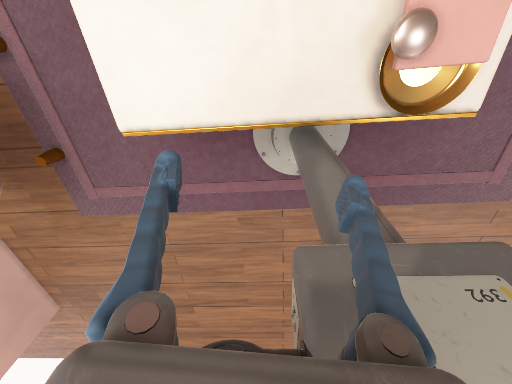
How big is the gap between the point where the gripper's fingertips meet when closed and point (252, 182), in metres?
1.264

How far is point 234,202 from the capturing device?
1.531 meters

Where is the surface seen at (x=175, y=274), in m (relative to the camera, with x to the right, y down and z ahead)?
(-0.716, 0.734, 1.954)

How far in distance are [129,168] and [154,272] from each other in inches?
61.56

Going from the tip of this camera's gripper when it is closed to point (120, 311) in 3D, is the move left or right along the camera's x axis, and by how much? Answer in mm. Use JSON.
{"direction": "left", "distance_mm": 45}

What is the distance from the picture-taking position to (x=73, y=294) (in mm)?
2154

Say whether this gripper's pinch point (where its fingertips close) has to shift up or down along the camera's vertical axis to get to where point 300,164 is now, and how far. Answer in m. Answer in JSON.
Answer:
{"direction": "up", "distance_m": 0.091}

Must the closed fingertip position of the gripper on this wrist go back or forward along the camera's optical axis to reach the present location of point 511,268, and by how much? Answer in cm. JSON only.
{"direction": "forward", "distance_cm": 10.3}

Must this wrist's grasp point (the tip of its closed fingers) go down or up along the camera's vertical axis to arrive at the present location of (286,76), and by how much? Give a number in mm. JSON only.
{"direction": "up", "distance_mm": 380}

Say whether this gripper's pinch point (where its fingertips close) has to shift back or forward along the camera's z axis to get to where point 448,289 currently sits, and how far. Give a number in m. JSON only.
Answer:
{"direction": "forward", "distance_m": 0.082}

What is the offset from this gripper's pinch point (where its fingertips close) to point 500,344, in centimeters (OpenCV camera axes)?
(22.6, 15.4, 3.1)

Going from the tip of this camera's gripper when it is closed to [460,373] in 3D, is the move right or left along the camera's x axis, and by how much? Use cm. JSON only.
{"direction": "right", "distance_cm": 17.3}

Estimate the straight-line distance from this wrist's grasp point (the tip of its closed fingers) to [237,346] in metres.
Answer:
0.198

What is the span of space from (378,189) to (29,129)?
220.5 cm

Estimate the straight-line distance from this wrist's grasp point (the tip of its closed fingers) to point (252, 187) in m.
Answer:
1.282

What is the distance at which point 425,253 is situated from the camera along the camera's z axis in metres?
0.309

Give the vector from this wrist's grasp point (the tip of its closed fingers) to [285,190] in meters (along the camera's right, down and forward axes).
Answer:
(0.192, 0.000, 1.292)

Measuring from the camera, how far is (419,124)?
122.7cm

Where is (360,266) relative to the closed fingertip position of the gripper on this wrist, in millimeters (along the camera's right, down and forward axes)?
(48, 47, -66)

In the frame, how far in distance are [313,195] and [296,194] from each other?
0.888 metres
